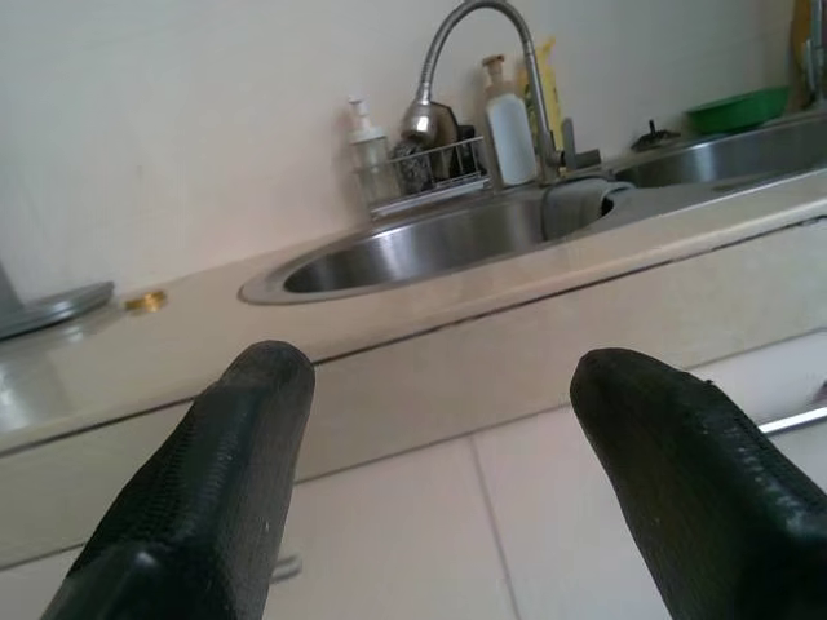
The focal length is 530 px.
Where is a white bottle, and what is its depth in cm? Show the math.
Location: (507, 116)
Edge pixels: (492, 56), (522, 183)
Apparent size = sqrt((522 - 492)^2 + (183 - 56)^2) = 130 px
Actual size ≈ 18.9 cm
Distance from the camera = focal length * actual size / apparent size = 530 * 18.9 / 130 = 77.1 cm
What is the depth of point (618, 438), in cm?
8.7
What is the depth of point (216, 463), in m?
0.063
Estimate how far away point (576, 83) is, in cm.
83.8
